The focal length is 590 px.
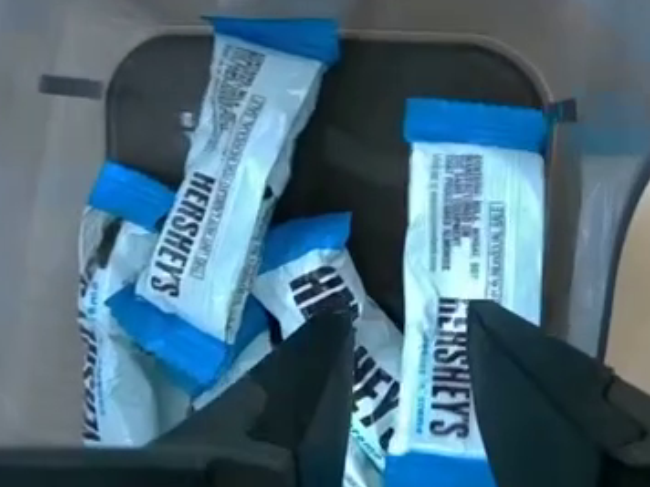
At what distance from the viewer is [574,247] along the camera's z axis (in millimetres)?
145

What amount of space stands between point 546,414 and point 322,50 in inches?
3.87

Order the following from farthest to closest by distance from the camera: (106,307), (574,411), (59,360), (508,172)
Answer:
(59,360), (106,307), (508,172), (574,411)

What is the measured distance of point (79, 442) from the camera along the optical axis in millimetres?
196

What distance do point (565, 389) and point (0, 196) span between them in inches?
6.96

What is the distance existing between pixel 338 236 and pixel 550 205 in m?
0.05

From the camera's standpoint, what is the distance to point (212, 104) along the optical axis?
5.83 inches

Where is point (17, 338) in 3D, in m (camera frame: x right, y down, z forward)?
(-0.098, 0.030, 0.195)

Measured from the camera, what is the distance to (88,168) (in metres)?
0.18

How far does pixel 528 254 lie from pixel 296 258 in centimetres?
5.4

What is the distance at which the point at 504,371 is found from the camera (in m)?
0.08

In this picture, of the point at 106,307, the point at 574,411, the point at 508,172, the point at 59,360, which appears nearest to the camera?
the point at 574,411

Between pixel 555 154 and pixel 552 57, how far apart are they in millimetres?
23

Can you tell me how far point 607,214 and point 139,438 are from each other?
134 millimetres

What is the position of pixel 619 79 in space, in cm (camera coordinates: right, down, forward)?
(7.0, -3.9, 13.5)

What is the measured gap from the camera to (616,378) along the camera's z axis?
0.07 metres

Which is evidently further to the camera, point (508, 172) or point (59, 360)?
point (59, 360)

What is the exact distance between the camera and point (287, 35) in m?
0.14

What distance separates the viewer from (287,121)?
139mm

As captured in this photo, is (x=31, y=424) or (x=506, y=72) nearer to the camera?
(x=506, y=72)

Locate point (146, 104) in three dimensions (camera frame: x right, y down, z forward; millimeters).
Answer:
(-50, -39, 168)

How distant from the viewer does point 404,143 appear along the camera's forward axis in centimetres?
15.0
